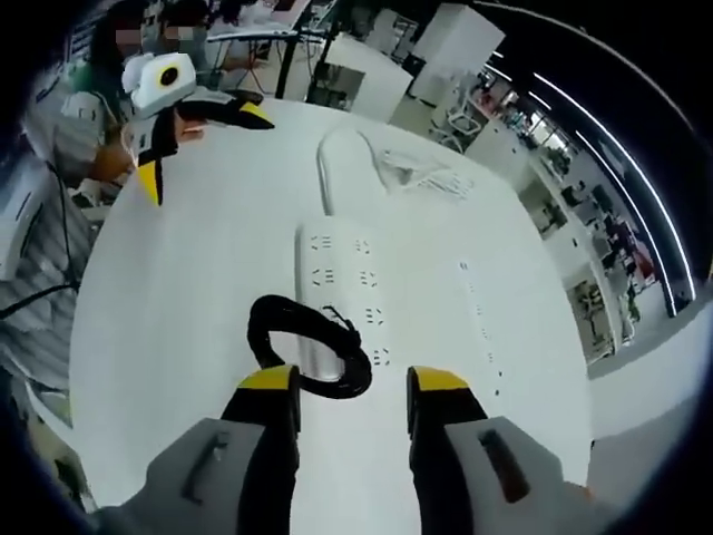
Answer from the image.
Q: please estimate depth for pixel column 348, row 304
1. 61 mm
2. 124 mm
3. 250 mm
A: 3. 250 mm
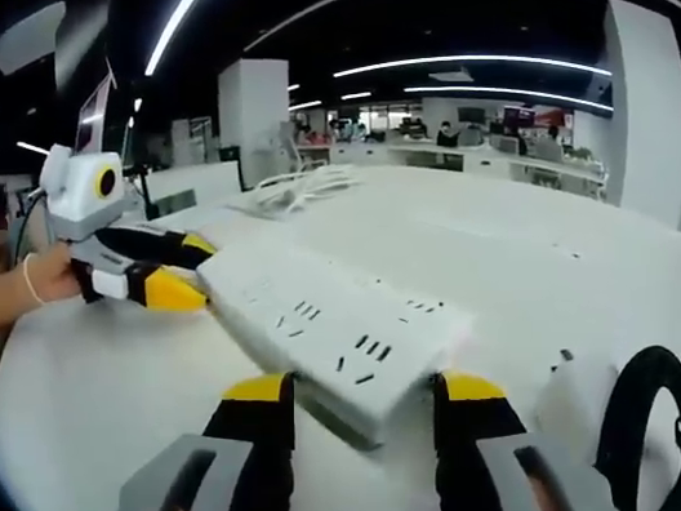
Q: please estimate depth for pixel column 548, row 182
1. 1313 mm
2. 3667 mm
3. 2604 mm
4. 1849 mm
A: 3. 2604 mm
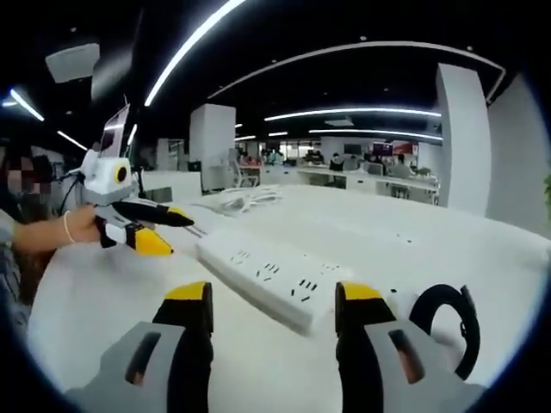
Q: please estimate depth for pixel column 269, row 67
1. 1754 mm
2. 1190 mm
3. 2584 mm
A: 3. 2584 mm
